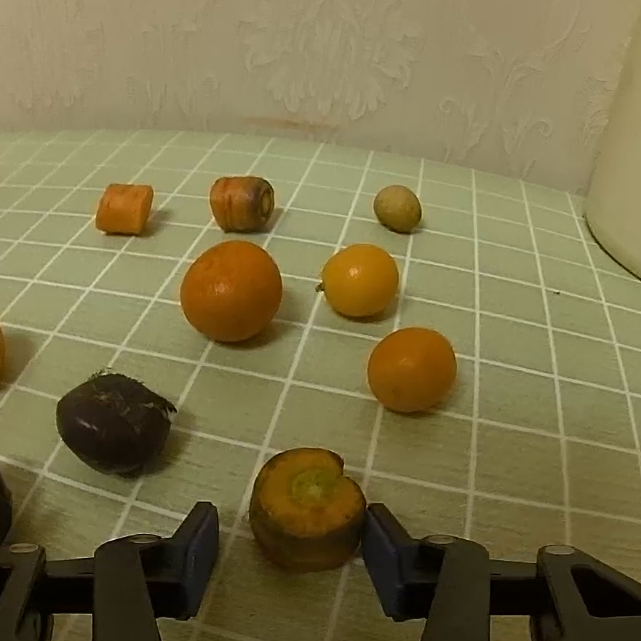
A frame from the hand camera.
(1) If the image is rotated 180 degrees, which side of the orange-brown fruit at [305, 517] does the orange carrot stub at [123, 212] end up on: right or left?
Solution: Right.
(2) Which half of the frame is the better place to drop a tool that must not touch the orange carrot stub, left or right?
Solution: Right.
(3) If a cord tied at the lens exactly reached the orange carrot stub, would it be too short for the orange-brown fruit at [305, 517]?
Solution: No.
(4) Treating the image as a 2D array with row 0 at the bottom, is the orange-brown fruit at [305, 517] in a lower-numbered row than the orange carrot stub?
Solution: Yes.
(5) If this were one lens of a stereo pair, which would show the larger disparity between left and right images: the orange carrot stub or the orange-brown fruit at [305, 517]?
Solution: The orange-brown fruit.
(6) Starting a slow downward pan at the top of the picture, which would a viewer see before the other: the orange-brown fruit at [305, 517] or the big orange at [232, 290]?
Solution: The big orange.
